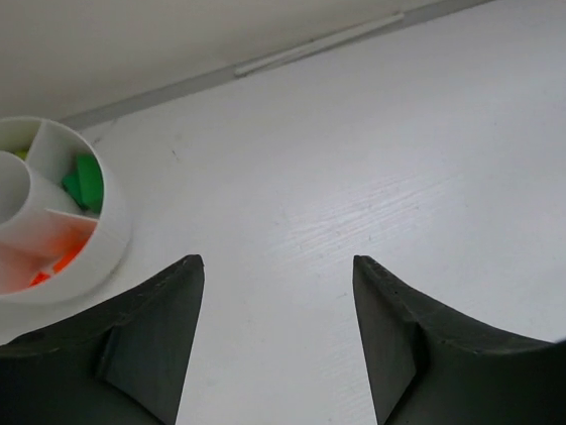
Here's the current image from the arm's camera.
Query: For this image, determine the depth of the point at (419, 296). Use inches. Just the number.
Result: 3.9
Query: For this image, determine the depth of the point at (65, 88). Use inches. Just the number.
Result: 16.6
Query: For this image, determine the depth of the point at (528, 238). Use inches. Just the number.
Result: 16.6
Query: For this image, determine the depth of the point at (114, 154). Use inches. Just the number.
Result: 16.8
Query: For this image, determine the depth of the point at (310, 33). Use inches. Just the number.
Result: 19.7
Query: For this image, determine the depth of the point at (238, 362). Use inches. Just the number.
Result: 14.4
